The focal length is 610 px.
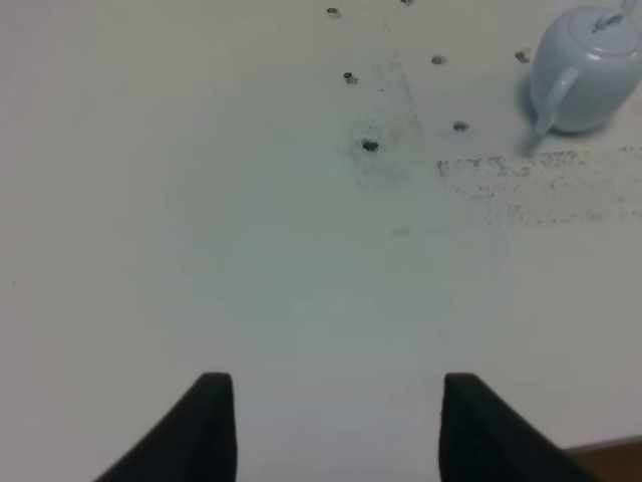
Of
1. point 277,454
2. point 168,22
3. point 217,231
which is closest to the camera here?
point 277,454

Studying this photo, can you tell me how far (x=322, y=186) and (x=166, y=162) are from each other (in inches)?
4.35

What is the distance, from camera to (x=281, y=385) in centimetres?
34.3

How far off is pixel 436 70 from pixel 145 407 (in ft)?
1.060

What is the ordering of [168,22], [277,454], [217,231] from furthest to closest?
[168,22] → [217,231] → [277,454]

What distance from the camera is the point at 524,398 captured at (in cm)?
34.3

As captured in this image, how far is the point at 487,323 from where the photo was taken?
36.6 cm

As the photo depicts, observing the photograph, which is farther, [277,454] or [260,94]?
[260,94]

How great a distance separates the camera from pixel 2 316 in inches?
14.25

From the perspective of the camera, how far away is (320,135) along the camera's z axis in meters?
0.440

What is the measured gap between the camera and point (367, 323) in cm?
36.4

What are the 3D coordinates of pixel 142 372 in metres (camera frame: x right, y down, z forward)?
(-0.104, 0.072, 0.346)

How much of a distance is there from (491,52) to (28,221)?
1.191 feet

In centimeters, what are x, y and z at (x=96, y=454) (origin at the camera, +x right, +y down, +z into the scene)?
(-12.0, 11.0, 32.3)

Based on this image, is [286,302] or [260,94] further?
[260,94]

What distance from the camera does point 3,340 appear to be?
1.162 feet

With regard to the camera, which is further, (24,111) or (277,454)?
(24,111)

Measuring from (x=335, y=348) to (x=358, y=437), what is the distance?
5.2 cm

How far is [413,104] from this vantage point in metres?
0.457

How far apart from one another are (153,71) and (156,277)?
18.1 cm

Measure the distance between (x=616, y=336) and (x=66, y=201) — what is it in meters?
0.355

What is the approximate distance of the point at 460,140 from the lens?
1.443 ft

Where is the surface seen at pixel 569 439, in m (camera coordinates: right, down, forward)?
(0.131, 0.105, 0.331)
